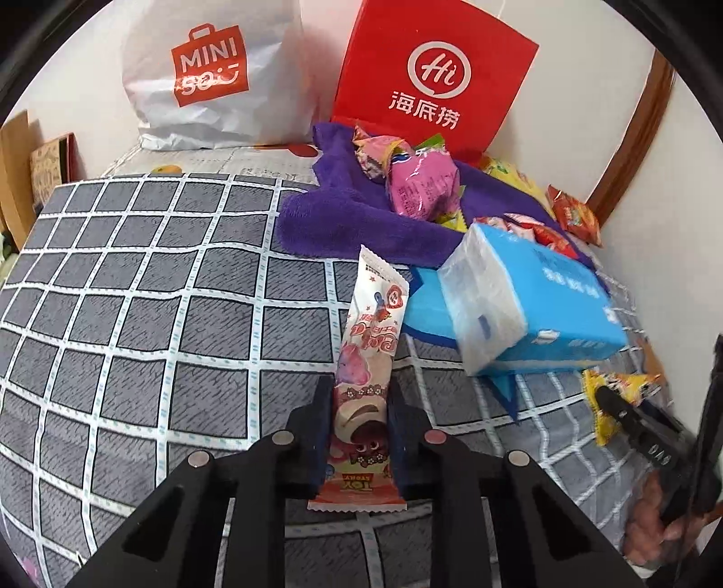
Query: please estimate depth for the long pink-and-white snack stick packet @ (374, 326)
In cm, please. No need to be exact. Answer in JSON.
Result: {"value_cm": 12}
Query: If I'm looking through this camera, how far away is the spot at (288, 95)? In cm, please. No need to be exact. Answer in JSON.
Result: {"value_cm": 24}
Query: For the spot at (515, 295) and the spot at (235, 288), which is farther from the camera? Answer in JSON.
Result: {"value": "spot at (235, 288)"}
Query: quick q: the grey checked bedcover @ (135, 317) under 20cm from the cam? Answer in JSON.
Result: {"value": true}
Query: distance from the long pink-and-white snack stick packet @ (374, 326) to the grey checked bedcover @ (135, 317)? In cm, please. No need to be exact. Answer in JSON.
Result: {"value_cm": 13}
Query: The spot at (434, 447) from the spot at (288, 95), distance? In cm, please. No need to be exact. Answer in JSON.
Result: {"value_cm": 35}
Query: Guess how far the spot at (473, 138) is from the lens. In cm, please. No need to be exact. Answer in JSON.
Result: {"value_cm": 31}
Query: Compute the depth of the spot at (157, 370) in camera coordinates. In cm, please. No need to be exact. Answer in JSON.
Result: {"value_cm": 11}
